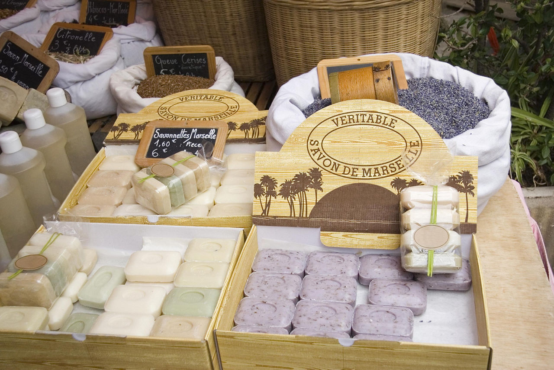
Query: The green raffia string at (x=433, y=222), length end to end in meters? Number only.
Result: 0.13
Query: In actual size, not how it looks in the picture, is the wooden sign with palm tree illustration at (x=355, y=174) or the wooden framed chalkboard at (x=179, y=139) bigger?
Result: wooden sign with palm tree illustration
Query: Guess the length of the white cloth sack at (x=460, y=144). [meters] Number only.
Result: 0.40
